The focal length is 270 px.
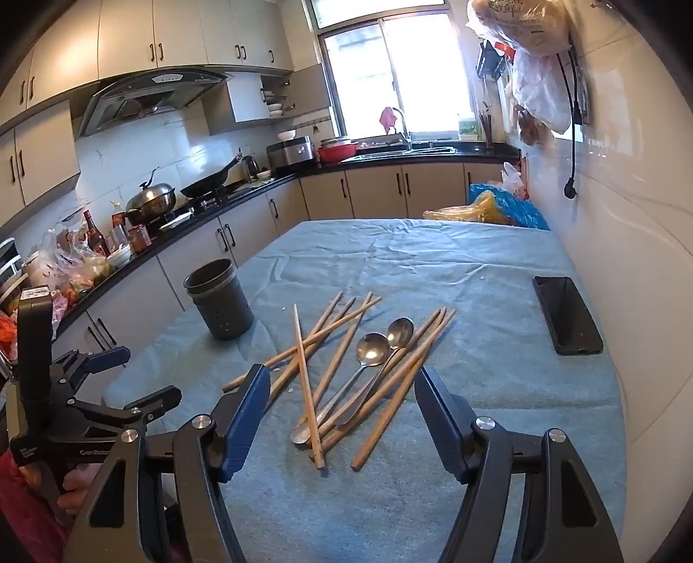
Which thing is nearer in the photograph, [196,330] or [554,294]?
[554,294]

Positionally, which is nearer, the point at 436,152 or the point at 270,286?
the point at 270,286

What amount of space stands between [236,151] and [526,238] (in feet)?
6.895

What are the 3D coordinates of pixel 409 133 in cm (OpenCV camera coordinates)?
(52.6, -128.9, 174.6)

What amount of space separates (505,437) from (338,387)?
222 millimetres

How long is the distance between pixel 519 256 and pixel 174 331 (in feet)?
2.138

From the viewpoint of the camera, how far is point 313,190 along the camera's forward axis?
1.728 meters

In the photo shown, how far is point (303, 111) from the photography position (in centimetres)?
187.1

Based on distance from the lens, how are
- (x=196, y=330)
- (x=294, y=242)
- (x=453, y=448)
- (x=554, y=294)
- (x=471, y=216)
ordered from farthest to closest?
(x=471, y=216) → (x=294, y=242) → (x=196, y=330) → (x=554, y=294) → (x=453, y=448)

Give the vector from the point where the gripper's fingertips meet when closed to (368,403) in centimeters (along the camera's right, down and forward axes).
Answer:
(2.4, 6.4, 11.1)

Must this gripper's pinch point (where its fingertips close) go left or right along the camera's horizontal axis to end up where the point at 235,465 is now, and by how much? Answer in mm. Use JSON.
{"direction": "left", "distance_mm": 36}

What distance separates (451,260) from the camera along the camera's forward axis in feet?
1.456

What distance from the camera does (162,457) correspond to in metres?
0.061

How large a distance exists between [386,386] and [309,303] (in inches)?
8.09

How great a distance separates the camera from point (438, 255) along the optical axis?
0.462 meters

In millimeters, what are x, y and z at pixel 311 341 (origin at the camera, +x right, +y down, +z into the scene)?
(-37, 53, 324)

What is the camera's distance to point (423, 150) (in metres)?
1.499

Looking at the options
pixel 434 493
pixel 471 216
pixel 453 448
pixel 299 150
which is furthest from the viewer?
pixel 299 150

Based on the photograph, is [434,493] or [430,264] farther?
[430,264]

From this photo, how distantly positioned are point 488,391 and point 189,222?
126.2 cm

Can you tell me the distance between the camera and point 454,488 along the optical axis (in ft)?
0.517

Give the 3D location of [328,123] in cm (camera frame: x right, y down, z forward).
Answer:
(-11.6, -147.0, 188.9)

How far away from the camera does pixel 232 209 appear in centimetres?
125.1

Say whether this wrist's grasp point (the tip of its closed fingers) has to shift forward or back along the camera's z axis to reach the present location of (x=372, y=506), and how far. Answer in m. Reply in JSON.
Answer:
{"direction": "forward", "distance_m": 0.032}

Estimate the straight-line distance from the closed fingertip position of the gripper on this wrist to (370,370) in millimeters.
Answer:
165

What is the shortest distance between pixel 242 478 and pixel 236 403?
6.86 inches

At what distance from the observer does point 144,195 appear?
3.147 ft
